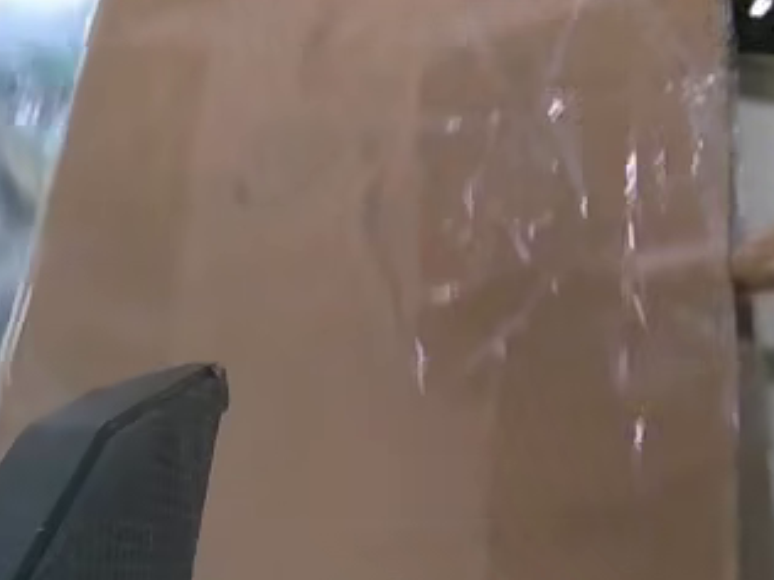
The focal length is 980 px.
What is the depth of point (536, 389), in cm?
15.1
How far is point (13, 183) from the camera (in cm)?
38.0
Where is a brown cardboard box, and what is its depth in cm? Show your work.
Location: (399, 151)
Edges: (43, 252), (728, 236)
Apparent span = √((728 − 43)² + (252 − 236)²) = 685 px
Actual span ≈ 12.4 cm
Distance = focal length × actual span ÷ apparent span = 980 × 12.4 ÷ 685 = 17.7 cm
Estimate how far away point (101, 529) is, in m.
0.072
